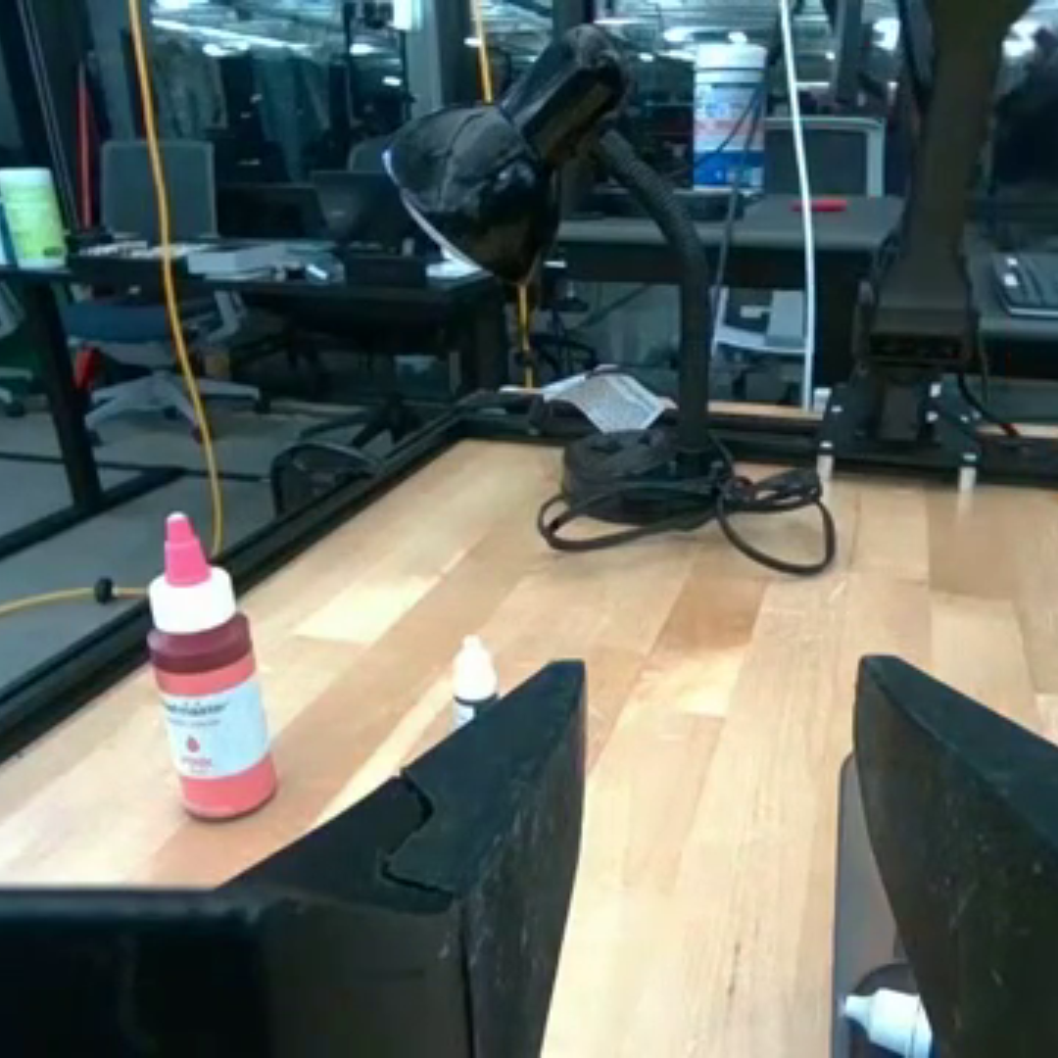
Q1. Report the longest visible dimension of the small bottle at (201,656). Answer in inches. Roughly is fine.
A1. 5 in.

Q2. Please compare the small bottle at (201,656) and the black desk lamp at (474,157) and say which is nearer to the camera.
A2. The small bottle.

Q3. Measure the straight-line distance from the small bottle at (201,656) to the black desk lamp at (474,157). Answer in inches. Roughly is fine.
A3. 16 in.

